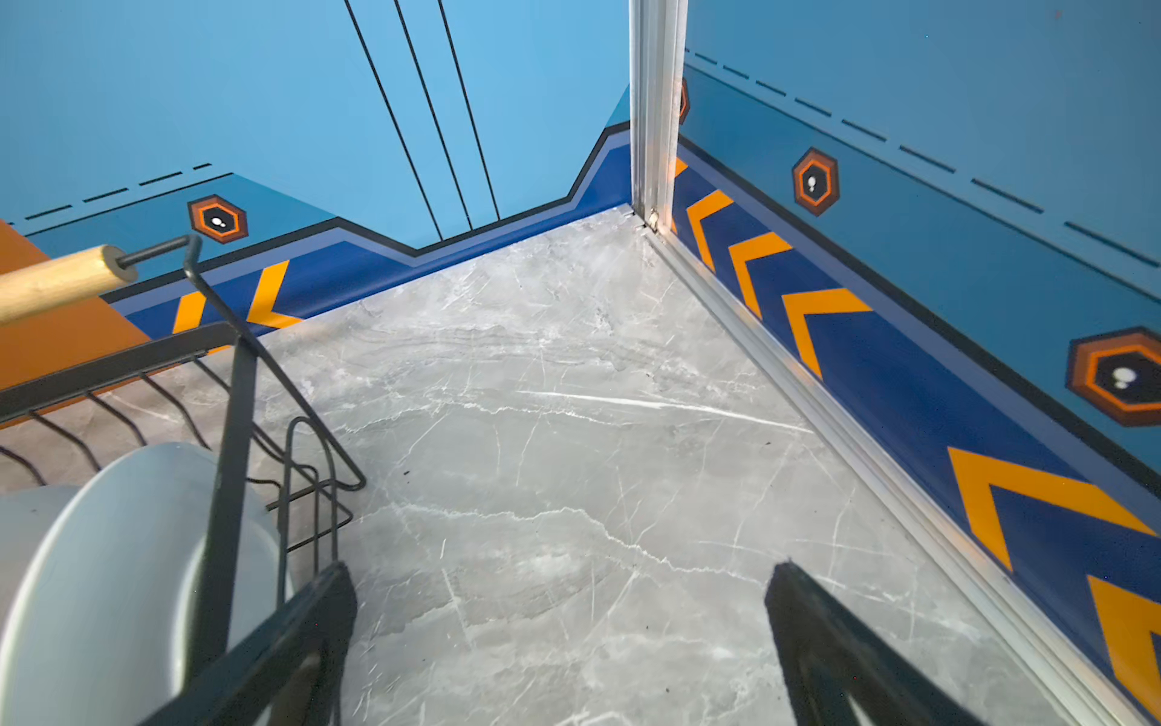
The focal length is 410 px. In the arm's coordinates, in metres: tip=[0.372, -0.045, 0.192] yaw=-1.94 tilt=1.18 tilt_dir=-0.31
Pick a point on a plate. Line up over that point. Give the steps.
Plate: at (94, 641)
Spot straight below the gripper: (608, 668)
Gap right in the picture ≈ -0.153 m
Gap up in the picture ≈ -0.004 m
Picture right, in the arm's axes = (cos(yaw), sin(yaw)) = (cos(-1.94), sin(-1.94)) = (-0.361, -0.933)
Picture up, in the arm's axes = (-sin(yaw), cos(yaw)) = (0.933, -0.361)
Move = gap right × picture right + gap up × picture up = -0.153 × (-0.361, -0.933) + (-0.004) × (0.933, -0.361) = (0.052, 0.144) m
Target = tip + move = (0.372, -0.045) + (0.052, 0.144) = (0.424, 0.099) m
Distance to move = √(0.052² + 0.144²) = 0.153 m
Lined up already (within 0.02 m)? 0.153 ≥ 0.02, so no
